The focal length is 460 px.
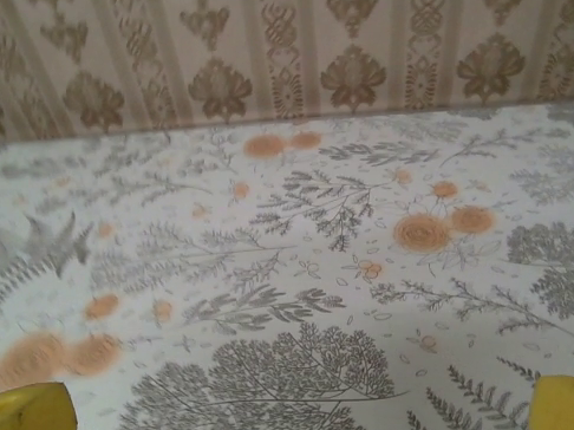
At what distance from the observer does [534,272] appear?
0.306 metres

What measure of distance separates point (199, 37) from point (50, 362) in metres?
0.324

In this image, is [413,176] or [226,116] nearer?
[413,176]

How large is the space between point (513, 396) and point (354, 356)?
89 millimetres

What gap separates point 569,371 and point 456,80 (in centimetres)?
32.9

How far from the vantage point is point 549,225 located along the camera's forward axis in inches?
13.25

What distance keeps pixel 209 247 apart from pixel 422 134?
231mm

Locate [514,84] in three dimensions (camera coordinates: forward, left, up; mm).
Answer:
(486, -242, 139)

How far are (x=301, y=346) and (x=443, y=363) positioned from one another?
0.084 meters

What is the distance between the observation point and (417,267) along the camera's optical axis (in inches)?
12.60

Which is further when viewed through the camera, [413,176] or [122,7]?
[122,7]

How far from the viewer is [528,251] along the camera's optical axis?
0.320 metres

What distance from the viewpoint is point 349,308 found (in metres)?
0.300

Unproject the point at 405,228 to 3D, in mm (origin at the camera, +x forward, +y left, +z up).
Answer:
(349, -90, -10)

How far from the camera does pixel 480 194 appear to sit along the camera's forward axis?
0.369 m

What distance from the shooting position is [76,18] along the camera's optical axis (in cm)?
45.3

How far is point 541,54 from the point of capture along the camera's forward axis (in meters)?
0.465

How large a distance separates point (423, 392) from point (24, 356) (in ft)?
0.827

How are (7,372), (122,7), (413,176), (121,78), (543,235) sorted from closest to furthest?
(7,372)
(543,235)
(413,176)
(122,7)
(121,78)

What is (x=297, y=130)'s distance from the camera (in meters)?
0.466

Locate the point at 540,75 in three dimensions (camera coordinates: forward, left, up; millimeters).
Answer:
(479, -266, 147)

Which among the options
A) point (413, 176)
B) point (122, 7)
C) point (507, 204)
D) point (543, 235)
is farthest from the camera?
point (122, 7)

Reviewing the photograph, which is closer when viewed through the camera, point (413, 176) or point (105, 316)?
point (105, 316)
